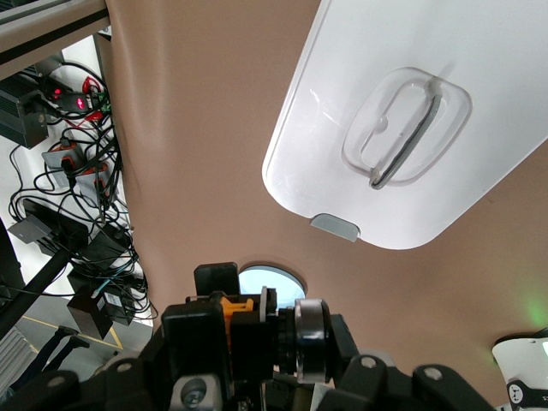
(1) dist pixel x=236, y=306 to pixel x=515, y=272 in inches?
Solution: 26.6
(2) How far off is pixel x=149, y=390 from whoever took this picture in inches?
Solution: 4.2
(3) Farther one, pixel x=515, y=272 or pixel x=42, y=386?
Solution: pixel x=515, y=272
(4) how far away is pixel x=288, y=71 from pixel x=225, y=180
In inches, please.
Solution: 9.8
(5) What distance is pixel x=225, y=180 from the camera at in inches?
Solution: 25.1
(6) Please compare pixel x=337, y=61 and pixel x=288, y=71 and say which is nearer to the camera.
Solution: pixel x=337, y=61
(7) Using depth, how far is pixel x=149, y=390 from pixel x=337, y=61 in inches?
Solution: 11.1
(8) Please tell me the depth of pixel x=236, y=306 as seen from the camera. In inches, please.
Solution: 5.7
